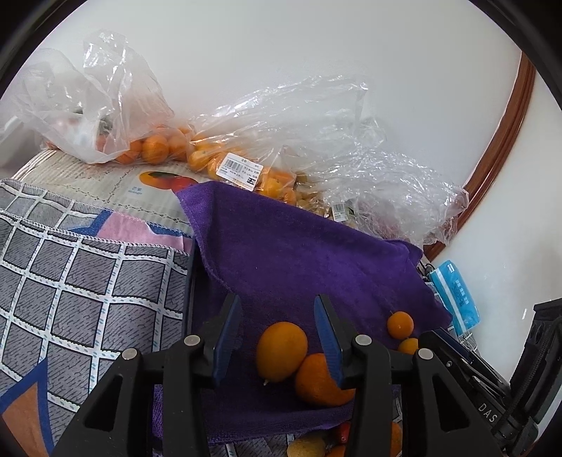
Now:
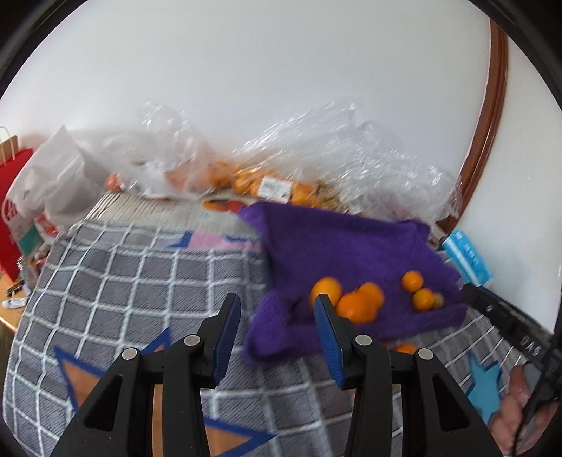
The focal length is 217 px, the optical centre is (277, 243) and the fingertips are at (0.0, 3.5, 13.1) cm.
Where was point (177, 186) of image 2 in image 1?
[110, 146]
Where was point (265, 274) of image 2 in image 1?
[188, 298]
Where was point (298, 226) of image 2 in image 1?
[259, 225]
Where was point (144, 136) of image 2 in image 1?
[79, 71]
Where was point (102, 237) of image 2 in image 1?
[13, 205]
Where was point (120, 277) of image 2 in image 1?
[12, 265]
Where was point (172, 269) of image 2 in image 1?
[66, 265]
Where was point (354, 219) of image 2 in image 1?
[338, 228]
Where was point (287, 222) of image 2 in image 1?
[244, 217]
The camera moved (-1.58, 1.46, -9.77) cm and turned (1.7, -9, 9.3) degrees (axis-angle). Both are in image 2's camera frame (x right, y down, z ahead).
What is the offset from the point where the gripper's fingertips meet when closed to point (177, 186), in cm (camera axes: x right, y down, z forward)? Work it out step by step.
In image 1: (110, 146)
Lens distortion: too large to triangulate
Depth: about 28.7 cm
Right of the camera: about -14.7 cm
Down from the camera: about -8.4 cm
From the fingertips = (right, down, depth) - fingertips = (-14.7, -8.4, 28.7) - (0.0, 3.5, 13.1) = (-14.7, -11.9, 15.6) cm
If I closed now, would that point be between the fingertips? no
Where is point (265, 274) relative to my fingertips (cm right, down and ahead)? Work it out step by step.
In image 1: (188, 298)
Lens distortion: too large to triangulate
Depth: about 23.4 cm
Right of the camera = (x - centre x) * depth / focal length = (265 - 277) * 23.4 / 217 = -1.3 cm
Down from the camera = (y - centre y) * depth / focal length = (274 - 243) * 23.4 / 217 = 3.3 cm
From the fingertips = (right, down, depth) - fingertips = (-1.3, 3.3, 23.4) - (0.0, 3.5, 13.1) = (-1.3, -0.2, 10.3) cm
If I closed now, would that point be between the fingertips? no
